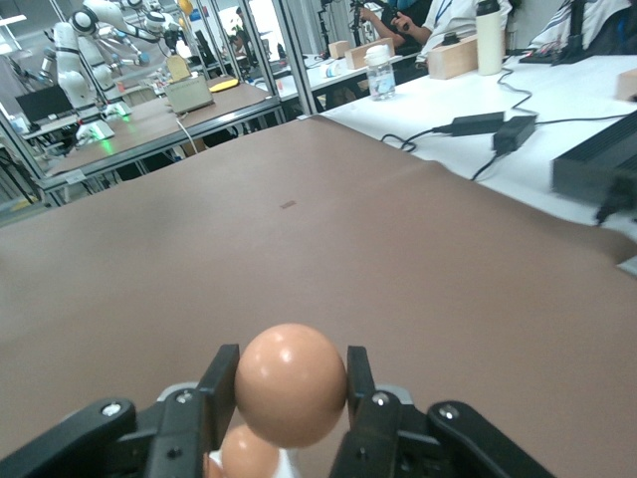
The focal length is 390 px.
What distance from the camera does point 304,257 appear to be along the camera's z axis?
575 mm

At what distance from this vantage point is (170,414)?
0.113 m

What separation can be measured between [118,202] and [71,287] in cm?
43.4

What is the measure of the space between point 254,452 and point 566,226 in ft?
1.440

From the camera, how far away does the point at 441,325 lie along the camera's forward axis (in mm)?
395

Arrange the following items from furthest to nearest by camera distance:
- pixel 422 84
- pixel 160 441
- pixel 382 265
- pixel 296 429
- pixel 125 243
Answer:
pixel 422 84, pixel 125 243, pixel 382 265, pixel 296 429, pixel 160 441

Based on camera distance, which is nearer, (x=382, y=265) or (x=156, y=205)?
(x=382, y=265)

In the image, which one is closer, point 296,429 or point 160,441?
point 160,441

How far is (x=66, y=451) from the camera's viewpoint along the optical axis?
91 millimetres

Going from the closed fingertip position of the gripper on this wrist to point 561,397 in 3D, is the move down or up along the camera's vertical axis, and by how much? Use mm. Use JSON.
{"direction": "down", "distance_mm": 64}

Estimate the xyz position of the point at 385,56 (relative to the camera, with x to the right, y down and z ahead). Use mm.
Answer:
(202, -576, 1198)

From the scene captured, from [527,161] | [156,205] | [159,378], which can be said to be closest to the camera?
[159,378]

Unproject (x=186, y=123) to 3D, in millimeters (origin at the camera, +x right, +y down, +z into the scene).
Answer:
(-662, -575, 1892)

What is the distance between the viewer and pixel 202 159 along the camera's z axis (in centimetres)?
122.0

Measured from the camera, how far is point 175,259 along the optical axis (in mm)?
682

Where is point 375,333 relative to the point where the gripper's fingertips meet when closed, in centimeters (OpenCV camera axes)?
(6.9, 3.9, 24.7)

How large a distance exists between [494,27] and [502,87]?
0.804 feet

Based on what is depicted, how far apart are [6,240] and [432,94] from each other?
1298 mm

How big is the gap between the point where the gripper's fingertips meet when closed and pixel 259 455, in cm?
14.4

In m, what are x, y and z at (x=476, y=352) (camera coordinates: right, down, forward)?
(0.145, 0.104, 0.357)

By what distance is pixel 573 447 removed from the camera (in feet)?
0.885

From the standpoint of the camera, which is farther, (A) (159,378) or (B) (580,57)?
(B) (580,57)

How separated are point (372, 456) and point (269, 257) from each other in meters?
0.520

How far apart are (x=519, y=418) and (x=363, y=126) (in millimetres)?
882

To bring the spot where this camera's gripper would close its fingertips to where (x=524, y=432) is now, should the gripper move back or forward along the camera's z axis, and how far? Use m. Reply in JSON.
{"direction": "forward", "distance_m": 0.123}

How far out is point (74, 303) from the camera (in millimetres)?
649

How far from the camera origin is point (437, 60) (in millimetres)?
1269
